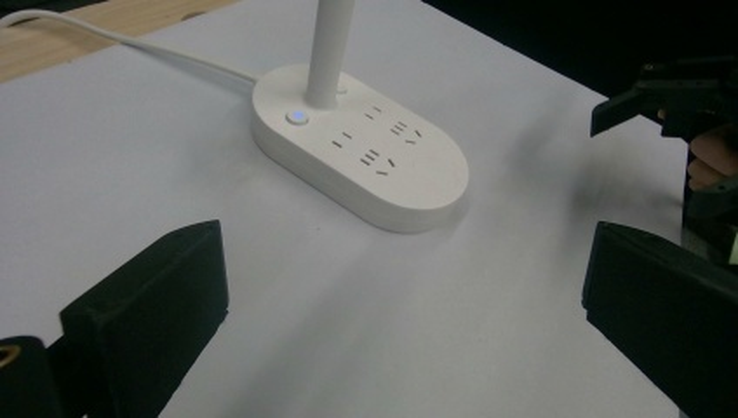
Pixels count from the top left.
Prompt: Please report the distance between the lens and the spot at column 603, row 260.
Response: 8.2 centimeters

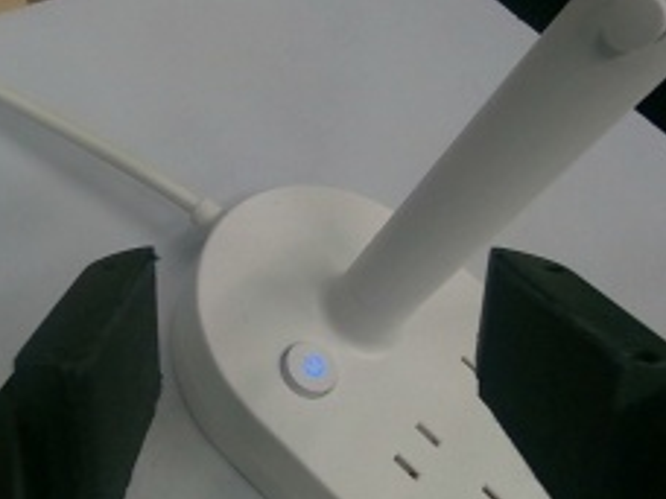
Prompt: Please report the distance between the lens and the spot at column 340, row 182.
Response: 27.3 centimeters

